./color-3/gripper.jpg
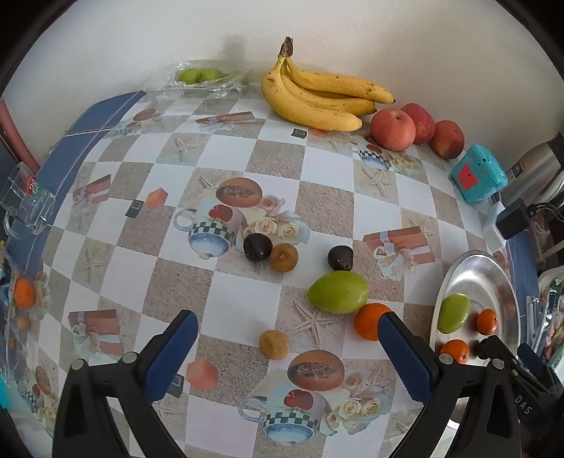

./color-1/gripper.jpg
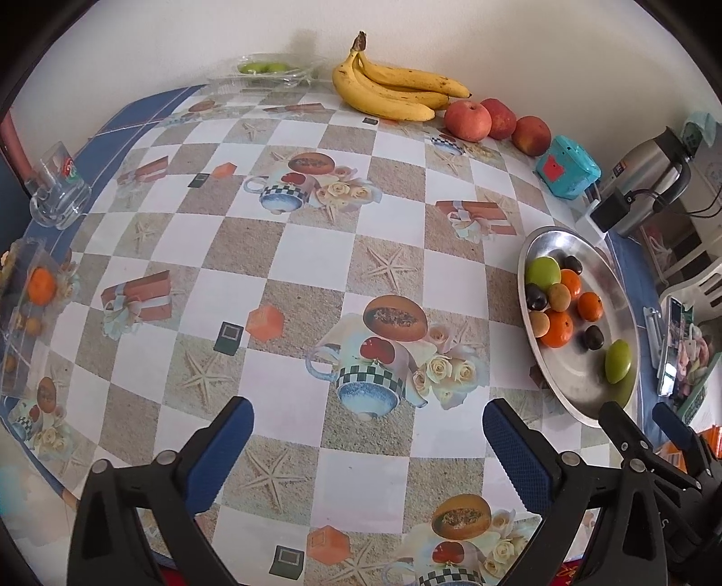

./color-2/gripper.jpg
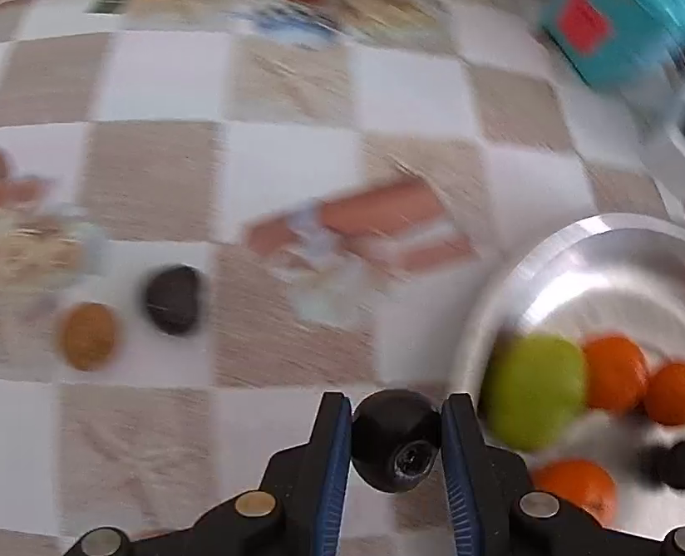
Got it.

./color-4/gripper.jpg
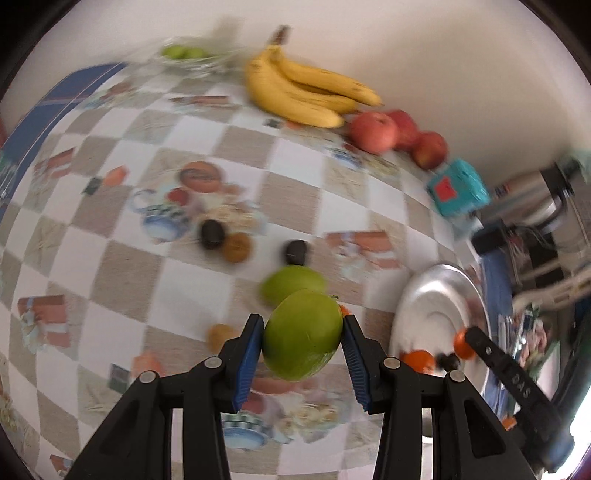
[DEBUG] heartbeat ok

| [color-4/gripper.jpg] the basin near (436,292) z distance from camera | 267 mm |
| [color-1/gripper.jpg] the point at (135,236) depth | 214 mm |
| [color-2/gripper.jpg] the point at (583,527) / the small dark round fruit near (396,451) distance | 54 mm |
